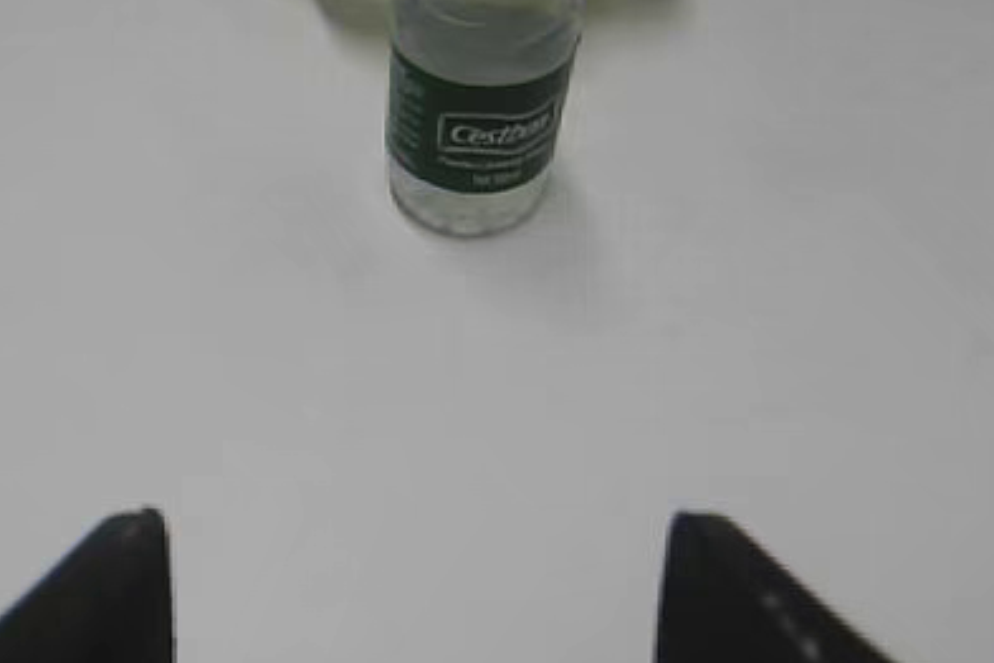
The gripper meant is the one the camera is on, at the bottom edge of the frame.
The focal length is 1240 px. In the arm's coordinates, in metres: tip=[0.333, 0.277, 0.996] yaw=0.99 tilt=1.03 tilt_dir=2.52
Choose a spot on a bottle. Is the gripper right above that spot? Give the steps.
Bottle: pixel (489, 3)
Going straight down, the gripper lands: below the picture
Error right in the picture ~ 0.036 m
Error up in the picture ~ 0.249 m
Picture right, in the arm's axes = (cos(yaw), sin(yaw)) = (cos(0.99), sin(0.99)) = (0.549, 0.836)
Picture up, in the arm's axes = (-sin(yaw), cos(yaw)) = (-0.836, 0.549)
Move = error right * picture right + error up * picture up = 0.036 * (0.549, 0.836) + 0.249 * (-0.836, 0.549) = (-0.188, 0.167) m
Target = tip + move = (0.333, 0.277) + (-0.188, 0.167) = (0.145, 0.444) m
Distance to move = sqrt((-0.188)**2 + 0.167**2) = 0.251 m
Lined up (within 0.02 m)? 0.251 >= 0.02, so no
